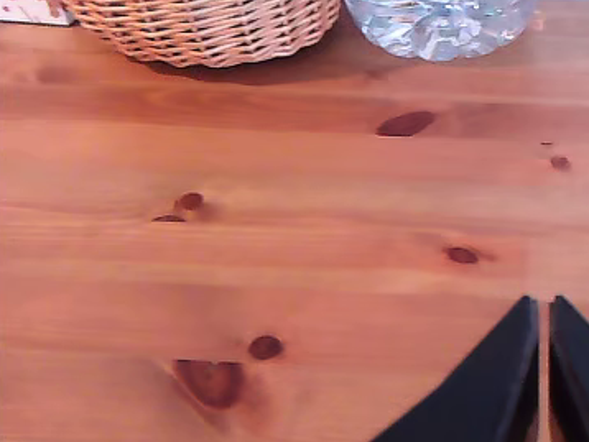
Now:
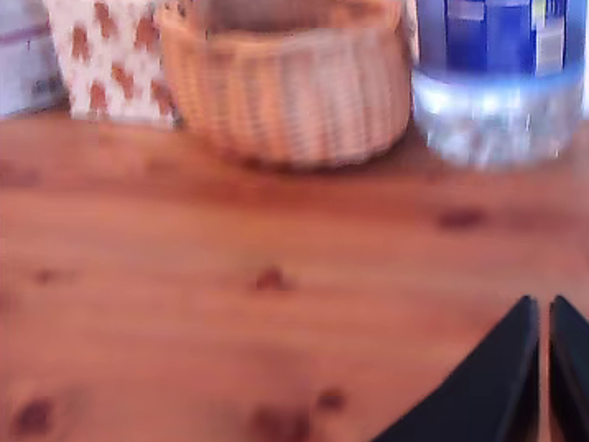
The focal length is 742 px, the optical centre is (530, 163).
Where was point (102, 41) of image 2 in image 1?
out of view
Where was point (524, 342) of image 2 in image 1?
on the gripper
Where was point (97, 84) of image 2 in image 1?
out of view
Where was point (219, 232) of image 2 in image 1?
[127, 151]
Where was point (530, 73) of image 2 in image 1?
out of view
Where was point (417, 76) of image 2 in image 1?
out of view
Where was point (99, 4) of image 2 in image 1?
out of view
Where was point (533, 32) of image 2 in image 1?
out of view
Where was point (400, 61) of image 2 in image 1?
out of view
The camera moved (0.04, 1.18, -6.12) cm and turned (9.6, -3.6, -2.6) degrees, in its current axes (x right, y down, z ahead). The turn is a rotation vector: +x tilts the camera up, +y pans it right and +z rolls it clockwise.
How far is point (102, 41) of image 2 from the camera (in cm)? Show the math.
Match in image 1: out of view, so can't triangulate
Estimated depth ≈ 67.7 cm
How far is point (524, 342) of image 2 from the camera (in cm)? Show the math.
Match in image 1: it moves with the camera, so can't triangulate
Estimated depth ≈ 11.0 cm
